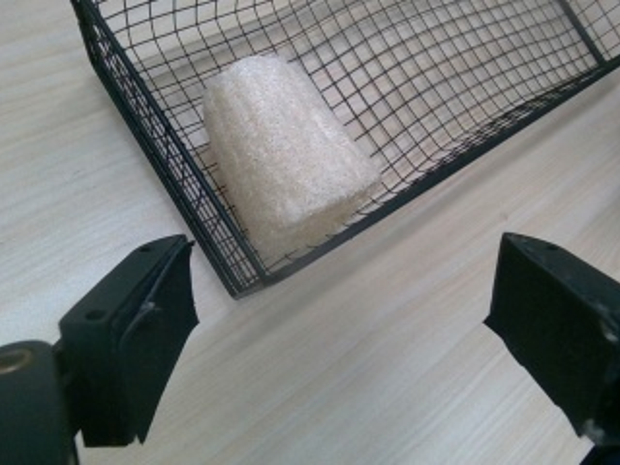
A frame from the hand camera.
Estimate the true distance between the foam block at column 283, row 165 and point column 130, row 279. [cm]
Approx. 11 cm.
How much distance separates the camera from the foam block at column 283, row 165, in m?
Approx. 0.17 m.
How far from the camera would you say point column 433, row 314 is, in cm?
Approx. 25 cm.
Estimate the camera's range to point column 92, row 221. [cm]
Approx. 20 cm.
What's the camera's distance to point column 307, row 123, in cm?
Approx. 18 cm.
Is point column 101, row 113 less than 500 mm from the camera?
Yes.
